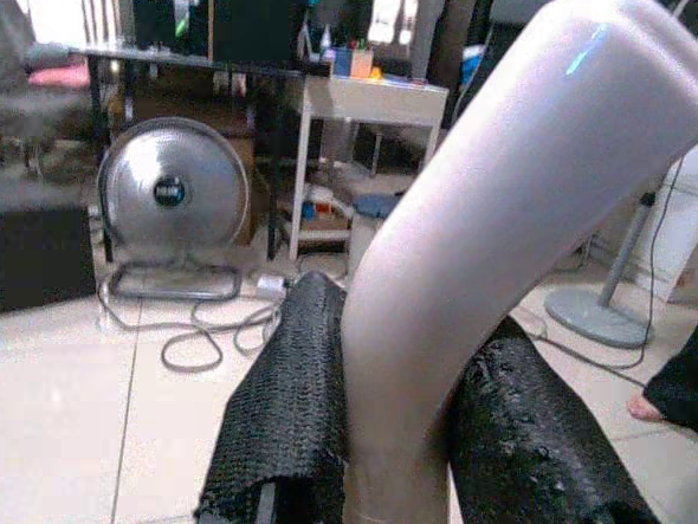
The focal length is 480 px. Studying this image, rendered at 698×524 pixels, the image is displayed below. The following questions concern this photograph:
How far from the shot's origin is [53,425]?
2.985ft

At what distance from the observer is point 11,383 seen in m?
0.983

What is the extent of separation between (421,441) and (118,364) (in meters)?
1.155

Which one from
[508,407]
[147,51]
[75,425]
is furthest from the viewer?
[147,51]

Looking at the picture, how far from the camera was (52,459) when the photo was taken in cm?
85.1

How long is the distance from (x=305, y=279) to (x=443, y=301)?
0.111ft

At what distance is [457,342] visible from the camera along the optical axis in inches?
2.59

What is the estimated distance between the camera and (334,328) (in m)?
0.076

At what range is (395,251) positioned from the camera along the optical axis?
0.067 m

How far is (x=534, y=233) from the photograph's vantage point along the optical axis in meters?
0.062

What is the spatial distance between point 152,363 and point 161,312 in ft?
0.709

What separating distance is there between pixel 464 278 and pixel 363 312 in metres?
0.016

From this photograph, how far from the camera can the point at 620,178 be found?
0.202ft

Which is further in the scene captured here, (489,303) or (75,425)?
(75,425)

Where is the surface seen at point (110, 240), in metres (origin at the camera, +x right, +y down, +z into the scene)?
(-0.740, -0.065, 1.475)

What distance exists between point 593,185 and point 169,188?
1334 mm

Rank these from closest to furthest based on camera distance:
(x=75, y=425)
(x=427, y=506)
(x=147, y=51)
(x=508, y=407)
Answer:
(x=508, y=407) < (x=427, y=506) < (x=75, y=425) < (x=147, y=51)

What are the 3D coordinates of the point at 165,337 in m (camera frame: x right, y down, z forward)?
(-0.459, 0.189, 1.187)

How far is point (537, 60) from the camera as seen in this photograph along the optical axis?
6.2 cm

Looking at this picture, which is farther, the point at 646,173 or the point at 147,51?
the point at 147,51

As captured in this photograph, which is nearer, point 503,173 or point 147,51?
point 503,173

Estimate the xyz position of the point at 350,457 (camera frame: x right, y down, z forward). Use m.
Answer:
(0.000, 0.031, 0.076)
